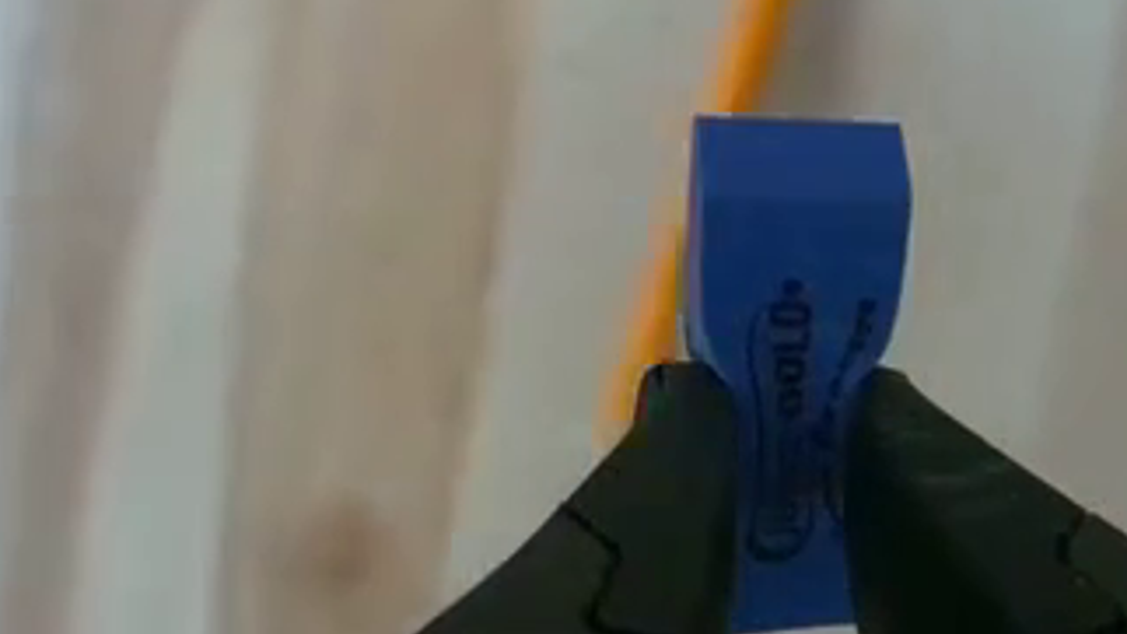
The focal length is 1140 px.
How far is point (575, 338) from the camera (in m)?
0.190
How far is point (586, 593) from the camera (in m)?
0.064
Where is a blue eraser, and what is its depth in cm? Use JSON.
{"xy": [789, 324], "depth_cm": 9.7}
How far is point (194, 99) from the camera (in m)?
0.189
